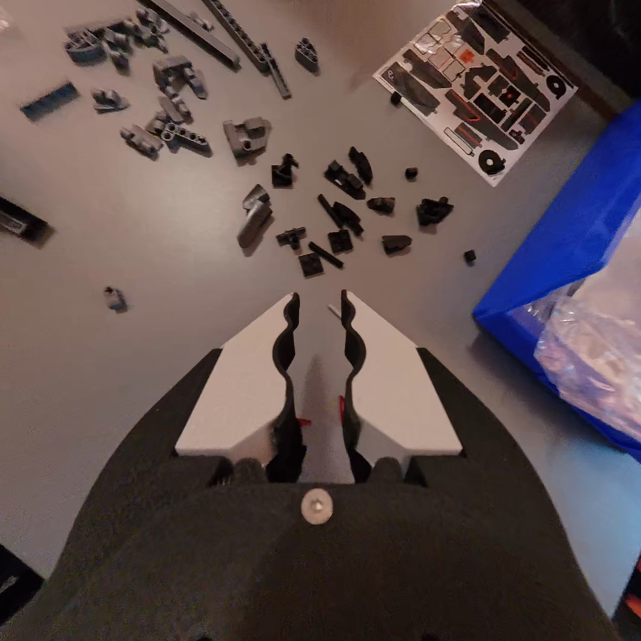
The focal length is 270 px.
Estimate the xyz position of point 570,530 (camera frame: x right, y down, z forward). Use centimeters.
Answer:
(19.6, 16.5, 21.1)

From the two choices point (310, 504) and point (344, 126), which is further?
point (344, 126)

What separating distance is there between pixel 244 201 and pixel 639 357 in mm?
276

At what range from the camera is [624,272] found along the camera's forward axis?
18.3 centimetres

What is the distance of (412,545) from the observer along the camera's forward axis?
0.147 feet

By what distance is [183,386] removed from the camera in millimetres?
79

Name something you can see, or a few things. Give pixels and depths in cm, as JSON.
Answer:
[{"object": "blue bin", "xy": [562, 242], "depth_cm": 16.9}, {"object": "sticker sheet", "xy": [475, 86], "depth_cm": 25.8}]

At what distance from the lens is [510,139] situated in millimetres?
255

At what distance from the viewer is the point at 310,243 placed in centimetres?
21.0

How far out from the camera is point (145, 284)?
19.3cm

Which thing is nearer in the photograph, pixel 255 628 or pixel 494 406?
pixel 255 628

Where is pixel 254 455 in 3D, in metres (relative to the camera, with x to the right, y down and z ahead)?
(-0.016, 0.033, 0.067)

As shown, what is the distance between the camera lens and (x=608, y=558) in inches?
8.34

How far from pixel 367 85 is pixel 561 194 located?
0.657 feet

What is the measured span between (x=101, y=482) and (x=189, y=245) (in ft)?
0.585

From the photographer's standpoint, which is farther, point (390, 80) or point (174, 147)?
point (390, 80)

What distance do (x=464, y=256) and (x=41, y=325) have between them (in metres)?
0.319

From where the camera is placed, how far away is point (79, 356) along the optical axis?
180mm
